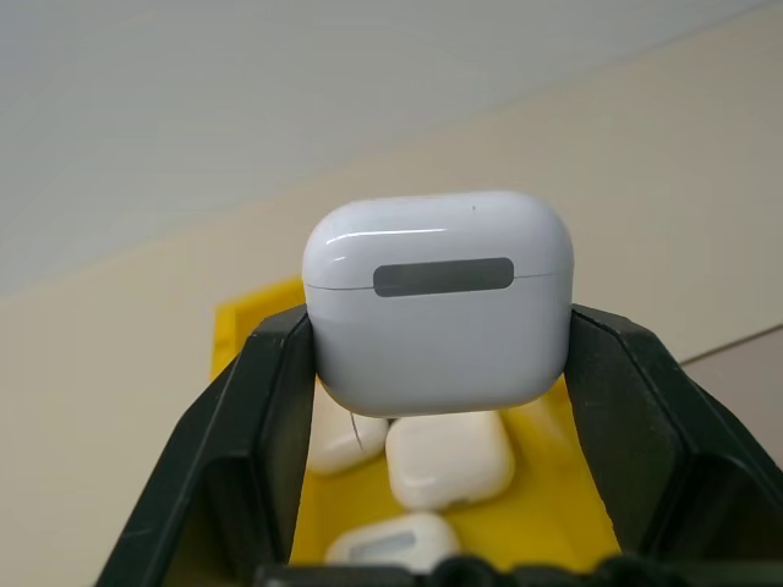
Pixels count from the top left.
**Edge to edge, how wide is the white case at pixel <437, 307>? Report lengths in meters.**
approximately 0.048 m

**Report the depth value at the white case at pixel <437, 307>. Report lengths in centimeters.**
approximately 8.5 cm

